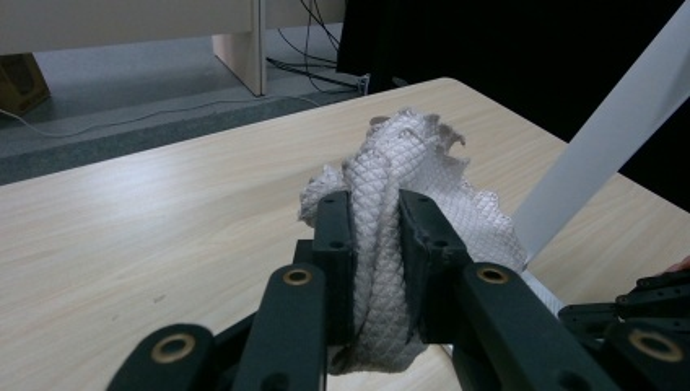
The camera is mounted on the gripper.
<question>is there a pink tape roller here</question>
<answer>No.</answer>
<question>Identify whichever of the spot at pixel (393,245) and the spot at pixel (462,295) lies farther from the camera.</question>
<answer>Between the spot at pixel (393,245) and the spot at pixel (462,295), the more distant from the lens is the spot at pixel (393,245).</answer>
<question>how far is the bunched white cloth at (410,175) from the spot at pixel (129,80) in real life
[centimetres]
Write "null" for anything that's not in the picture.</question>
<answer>Measured point to point, the spot at pixel (129,80) and the bunched white cloth at (410,175) are 207.3 cm apart.</answer>
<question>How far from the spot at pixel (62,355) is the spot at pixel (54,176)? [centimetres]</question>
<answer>From the spot at pixel (54,176) to the spot at pixel (62,355) it is 21.1 cm.</answer>
